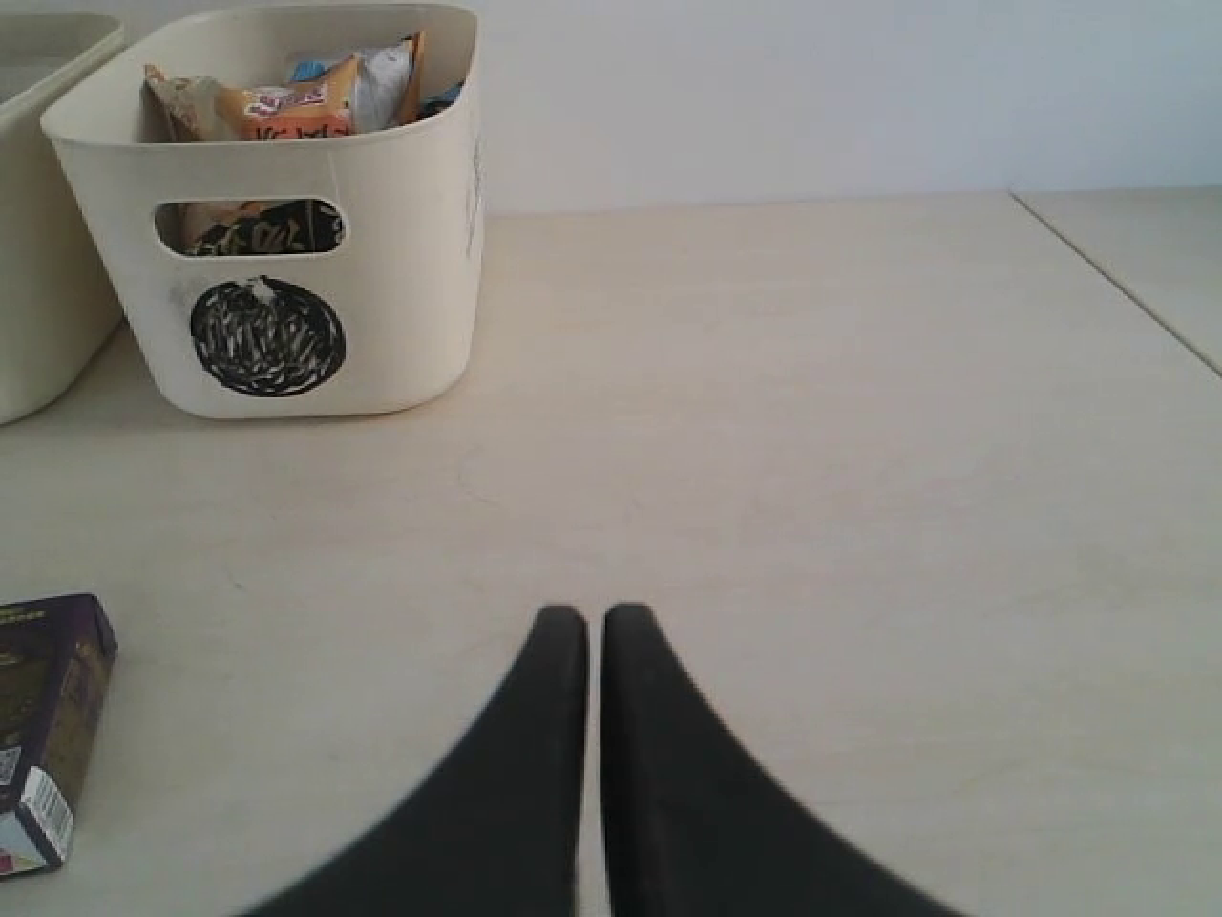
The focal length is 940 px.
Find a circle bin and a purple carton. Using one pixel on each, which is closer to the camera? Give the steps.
Circle bin: pixel (411, 251), depth ≈ 41.4 cm
Purple carton: pixel (42, 734), depth ≈ 27.9 cm
Depths: 27.9 < 41.4
Closer: purple carton
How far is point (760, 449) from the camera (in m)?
0.438
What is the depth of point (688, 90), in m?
0.623
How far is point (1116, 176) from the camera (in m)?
0.686
